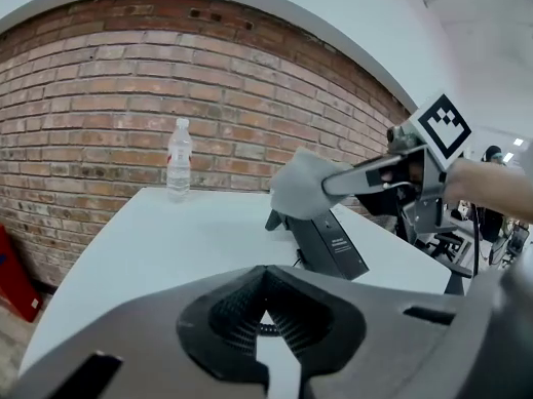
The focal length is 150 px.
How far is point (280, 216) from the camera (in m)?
0.300
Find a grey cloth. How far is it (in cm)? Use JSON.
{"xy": [298, 194], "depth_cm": 22.4}
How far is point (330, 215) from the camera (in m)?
0.312
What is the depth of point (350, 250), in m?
0.252
